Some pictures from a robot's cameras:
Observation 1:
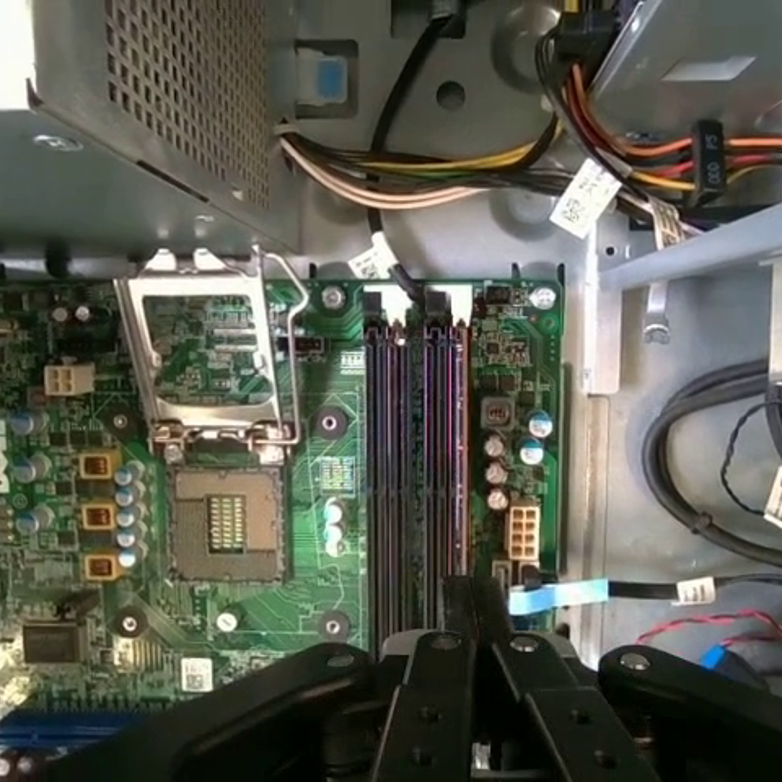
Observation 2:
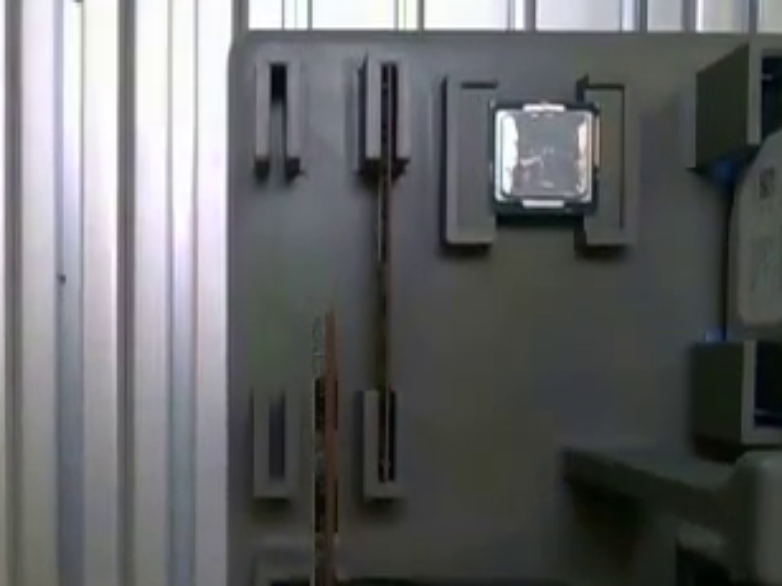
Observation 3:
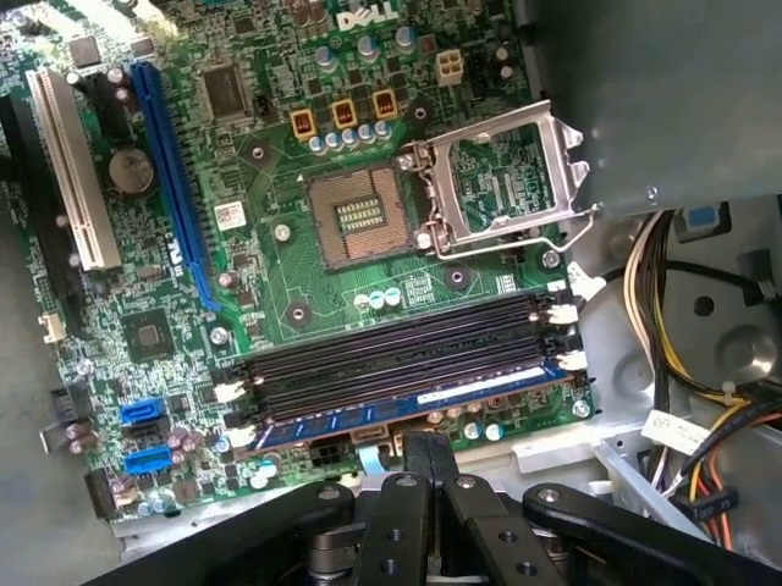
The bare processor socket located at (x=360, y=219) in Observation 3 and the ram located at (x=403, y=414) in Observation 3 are 3 inches apart.
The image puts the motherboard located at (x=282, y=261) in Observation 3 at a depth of 9 inches.
